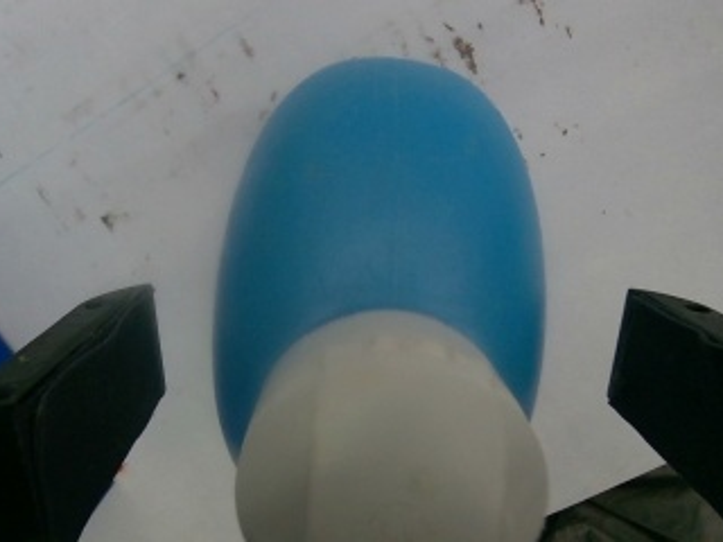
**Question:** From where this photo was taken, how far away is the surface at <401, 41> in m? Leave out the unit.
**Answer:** 0.213

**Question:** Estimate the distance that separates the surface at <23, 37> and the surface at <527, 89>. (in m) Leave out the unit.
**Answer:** 0.223

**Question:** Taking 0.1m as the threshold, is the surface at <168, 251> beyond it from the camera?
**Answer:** Yes.

